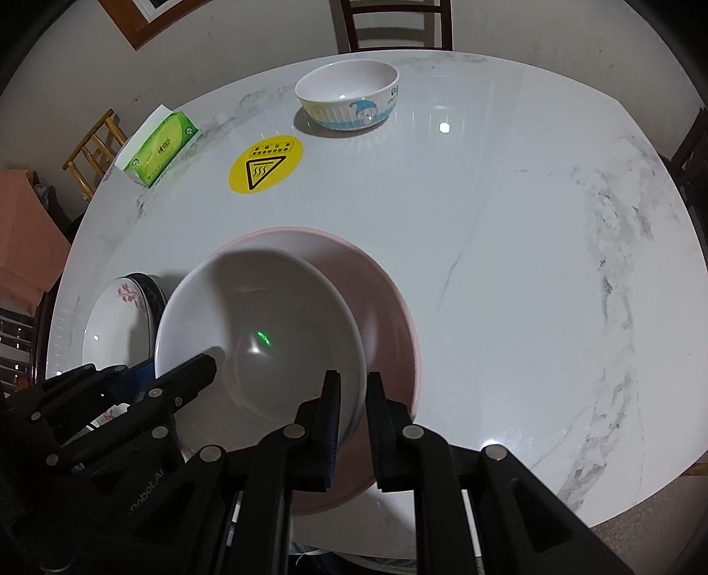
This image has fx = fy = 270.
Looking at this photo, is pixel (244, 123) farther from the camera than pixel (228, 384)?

yes

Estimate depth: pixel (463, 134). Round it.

24 centimetres

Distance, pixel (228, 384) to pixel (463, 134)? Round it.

32 centimetres

